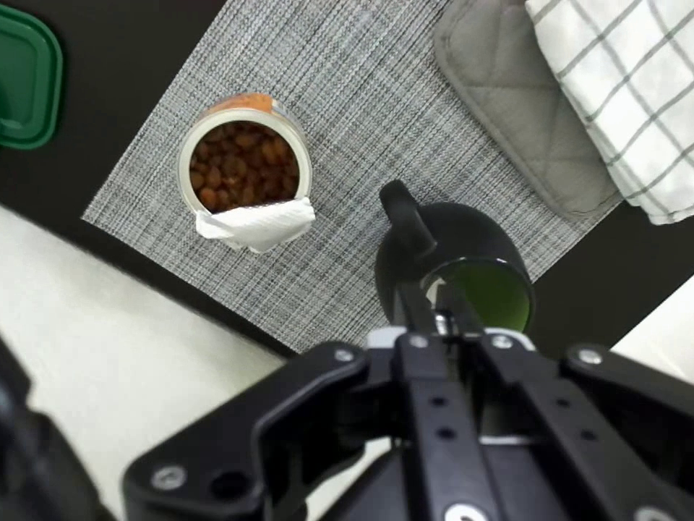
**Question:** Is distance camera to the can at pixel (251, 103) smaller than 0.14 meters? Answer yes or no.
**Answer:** No.

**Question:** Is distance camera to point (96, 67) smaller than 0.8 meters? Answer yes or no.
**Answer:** Yes.

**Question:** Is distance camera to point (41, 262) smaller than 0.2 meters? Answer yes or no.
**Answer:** No.

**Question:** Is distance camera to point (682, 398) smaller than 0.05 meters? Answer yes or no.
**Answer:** No.

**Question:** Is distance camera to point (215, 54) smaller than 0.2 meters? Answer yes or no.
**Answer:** No.

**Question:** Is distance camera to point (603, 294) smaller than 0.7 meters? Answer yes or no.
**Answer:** Yes.

